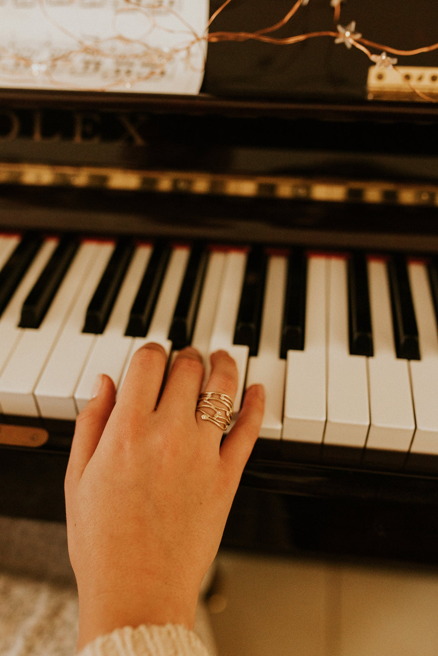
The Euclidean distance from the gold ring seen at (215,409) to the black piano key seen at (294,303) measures 96 millimeters.
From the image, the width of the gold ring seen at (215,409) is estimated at 22 millimeters.
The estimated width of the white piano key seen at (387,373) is 22 millimeters.
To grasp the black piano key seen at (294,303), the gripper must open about 12 millimeters.
